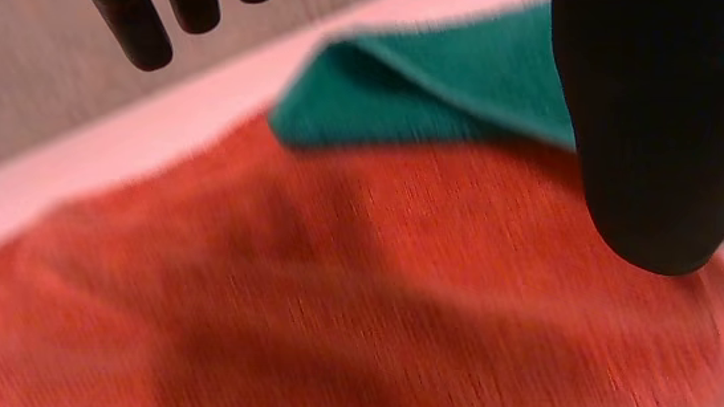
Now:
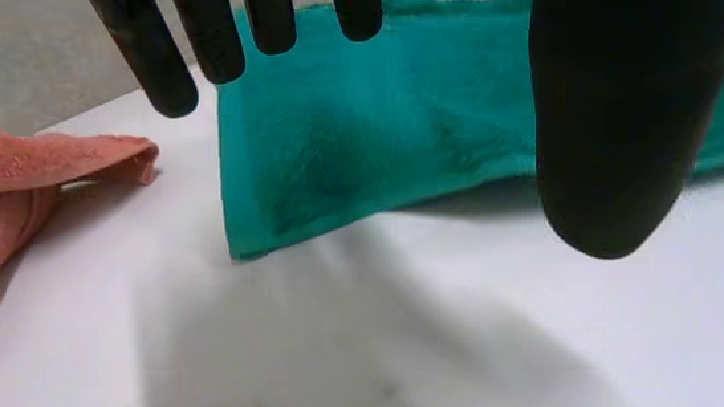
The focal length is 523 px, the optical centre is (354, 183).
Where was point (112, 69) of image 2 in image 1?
[99, 90]
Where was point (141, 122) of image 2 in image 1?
[128, 153]
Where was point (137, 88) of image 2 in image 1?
[125, 108]
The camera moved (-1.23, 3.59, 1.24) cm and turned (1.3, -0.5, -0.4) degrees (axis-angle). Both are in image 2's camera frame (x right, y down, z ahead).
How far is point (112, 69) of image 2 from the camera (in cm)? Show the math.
Same point in image 1: (99, 90)
Lens distortion: small
Corrected for the turn = (99, 90) rotated by (-1.3, 0.5, 0.4) degrees = (106, 101)
Shift in y = 101 − 69 = 32 px
Pixels from centre = 101 − 183 = -82 px
Depth = (focal length × move down − pixels from centre × move ahead) / shift = (523 × 3.59 − (-82) × 1.24) / 32 = (1877.57 − (-101.68)) / 32 = 1979.25 / 32 = 61.9 cm
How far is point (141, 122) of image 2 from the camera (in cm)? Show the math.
Same point in image 1: (128, 153)
Lens distortion: small
Corrected for the turn = (128, 153) rotated by (-1.3, 0.5, 0.4) degrees = (134, 163)
Shift in y = 163 − 122 = 41 px
Pixels from centre = 163 − 183 = -20 px
Depth = (focal length × move down − pixels from centre × move ahead) / shift = (523 × 3.59 − (-20) × 1.24) / 41 = (1877.57 − (-24.8)) / 41 = 1902.37 / 41 = 46.4 cm
